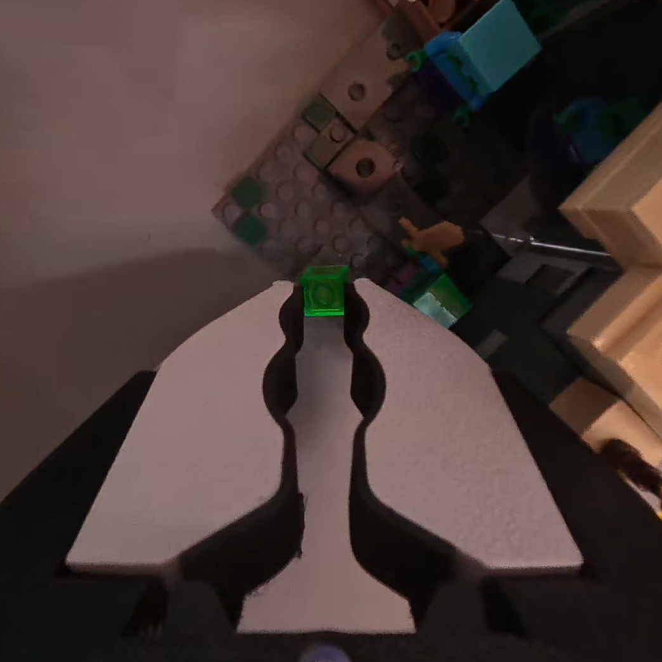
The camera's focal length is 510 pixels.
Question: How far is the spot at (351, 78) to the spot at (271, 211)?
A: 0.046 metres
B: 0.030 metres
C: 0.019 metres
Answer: A: 0.046 metres

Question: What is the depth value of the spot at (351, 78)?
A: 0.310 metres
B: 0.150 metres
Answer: B: 0.150 metres

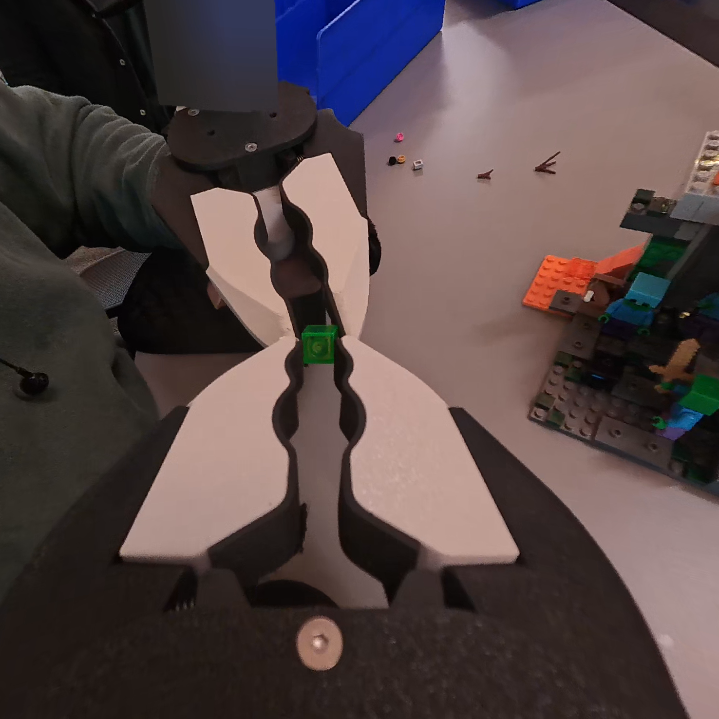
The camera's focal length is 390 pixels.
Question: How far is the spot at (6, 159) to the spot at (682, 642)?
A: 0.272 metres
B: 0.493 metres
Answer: B: 0.493 metres

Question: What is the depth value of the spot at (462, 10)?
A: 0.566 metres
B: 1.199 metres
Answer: A: 0.566 metres

